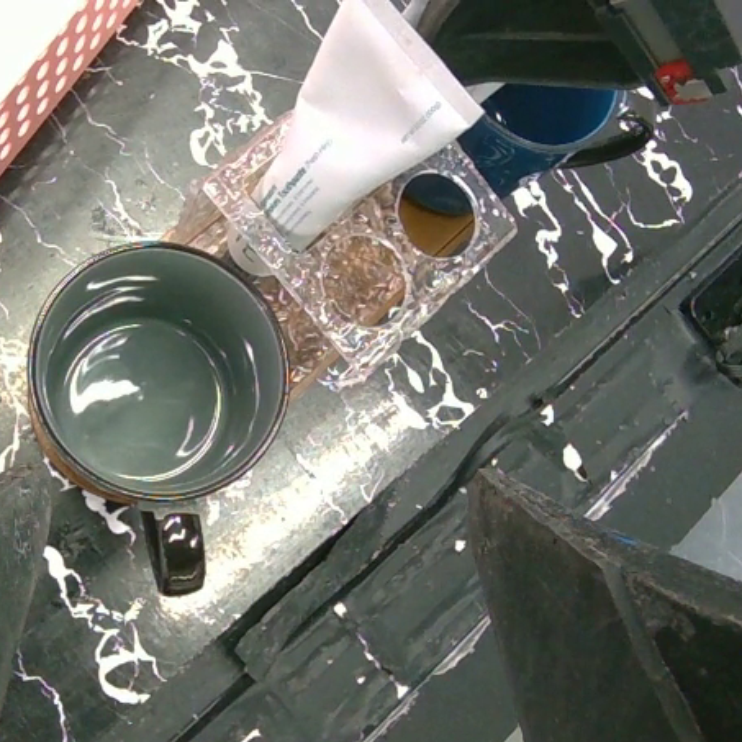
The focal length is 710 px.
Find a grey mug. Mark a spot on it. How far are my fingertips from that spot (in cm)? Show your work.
Where the fingertips would meet: at (256, 484), depth ≈ 14.9 cm
Grey mug: at (156, 372), depth ≈ 32.3 cm
Ahead = object depth - fingertip depth = 32.3 - 14.9 = 17.4 cm
Right of the fingertips ≈ -4.8 cm
Down from the fingertips ≈ -3.0 cm
Distance = √(ahead² + right² + down²) = √(17.4² + (-4.8)² + (-3.0)²) = 18.3 cm
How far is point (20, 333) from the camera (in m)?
0.342
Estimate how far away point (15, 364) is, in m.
0.339
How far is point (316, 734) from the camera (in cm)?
35.7
